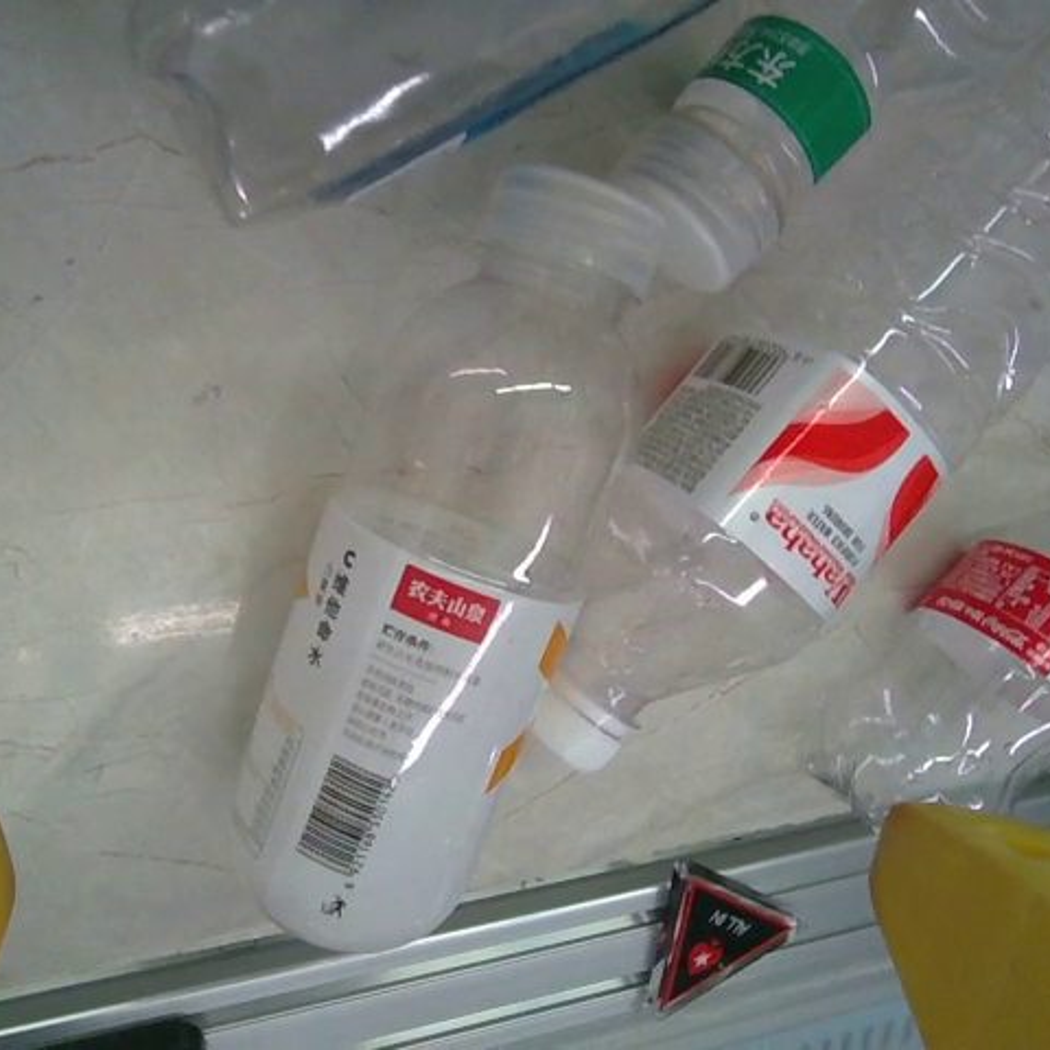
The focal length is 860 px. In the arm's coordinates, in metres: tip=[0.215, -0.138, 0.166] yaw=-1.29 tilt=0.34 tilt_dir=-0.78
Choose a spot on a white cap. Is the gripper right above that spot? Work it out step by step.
White cap: at (550, 213)
Where the gripper would land: (272, 508)
Gap right in the image: about 0.057 m
Gap up in the image: about 0.072 m
Image right, in the arm's axes = (cos(yaw), sin(yaw)) = (cos(-1.29), sin(-1.29)) = (0.277, -0.961)
Image up, in the arm's axes = (-sin(yaw), cos(yaw)) = (0.961, 0.277)
Move = gap right * image right + gap up * image up = 0.057 * (0.277, -0.961) + 0.072 * (0.961, 0.277) = (0.085, -0.035) m
New position = tip + move = (0.215, -0.138) + (0.085, -0.035) = (0.300, -0.173) m
Length of the move = sqrt(0.085^2 + (-0.035)^2) = 0.092 m
Lined up (within 0.02 m)? 0.092 >= 0.02, so no
